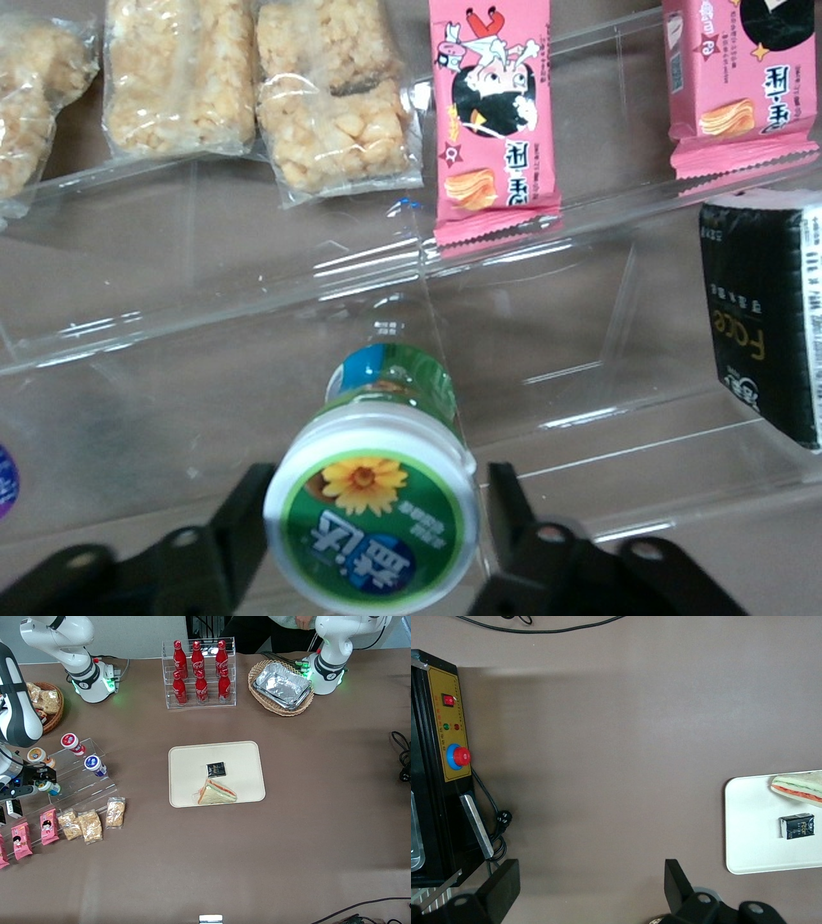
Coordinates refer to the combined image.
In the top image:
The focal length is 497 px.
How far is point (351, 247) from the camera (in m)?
0.276
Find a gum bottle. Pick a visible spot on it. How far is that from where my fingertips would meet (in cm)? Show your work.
Where the fingertips would meet: pixel (385, 478), depth ≈ 15.5 cm
Gum bottle: pixel (374, 520), depth ≈ 12.2 cm
Ahead = object depth - fingertip depth = 12.2 - 15.5 = -3.3 cm
Right of the fingertips ≈ -0.1 cm
Down from the fingertips ≈ -0.1 cm
Distance = √(ahead² + right² + down²) = √((-3.3)² + (-0.1)² + (-0.1)²) = 3.3 cm
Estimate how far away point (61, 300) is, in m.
0.284
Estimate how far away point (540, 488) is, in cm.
30.2
